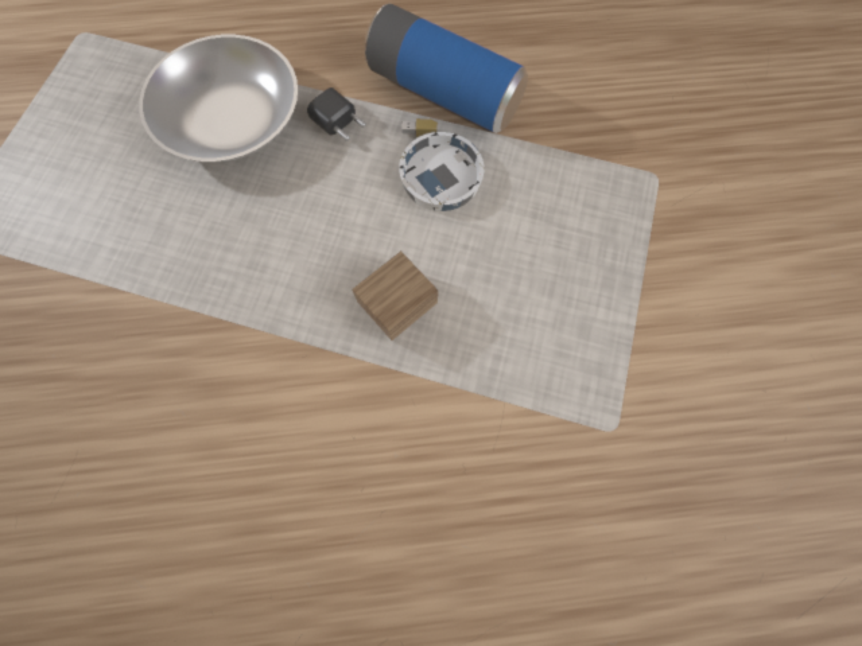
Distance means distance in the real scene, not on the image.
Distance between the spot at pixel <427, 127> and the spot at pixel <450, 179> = 2.0 inches
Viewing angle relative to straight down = 17 deg
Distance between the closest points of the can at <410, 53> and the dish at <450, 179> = 0.7 inches
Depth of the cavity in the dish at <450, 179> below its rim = 0.4 inches
